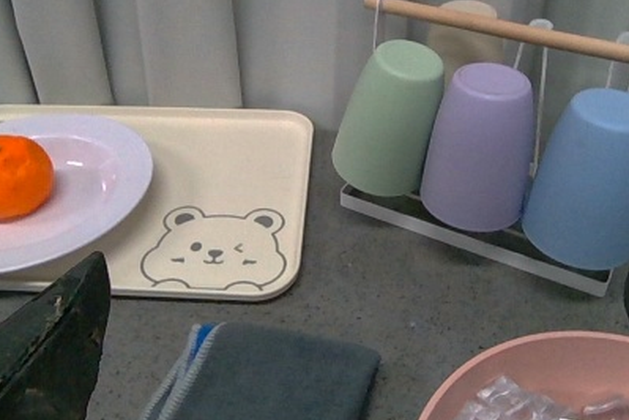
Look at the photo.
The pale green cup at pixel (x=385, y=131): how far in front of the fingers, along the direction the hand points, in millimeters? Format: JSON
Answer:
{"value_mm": 332}
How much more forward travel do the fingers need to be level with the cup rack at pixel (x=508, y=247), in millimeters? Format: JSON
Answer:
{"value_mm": 308}
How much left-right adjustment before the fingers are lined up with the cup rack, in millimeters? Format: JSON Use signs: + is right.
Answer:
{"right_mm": 154}
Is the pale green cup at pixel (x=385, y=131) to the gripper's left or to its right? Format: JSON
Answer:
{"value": "right"}
